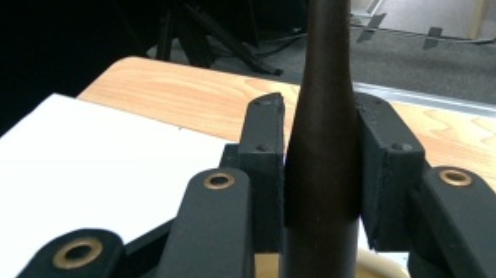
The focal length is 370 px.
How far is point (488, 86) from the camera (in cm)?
121.6
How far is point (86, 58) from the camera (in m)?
1.071
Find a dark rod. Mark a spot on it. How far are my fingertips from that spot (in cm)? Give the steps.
Where the fingertips would meet: at (318, 154), depth ≈ 11.2 cm
Dark rod: at (321, 150), depth ≈ 8.8 cm
Forward = object depth - fingertip depth = 8.8 - 11.2 = -2.4 cm
Right of the fingertips ≈ -0.1 cm
Down from the fingertips ≈ -0.2 cm
Total distance = sqrt(forward^2 + right^2 + down^2) = sqrt((-2.4)^2 + (-0.1)^2 + (-0.2)^2) = 2.4 cm
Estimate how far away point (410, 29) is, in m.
1.499
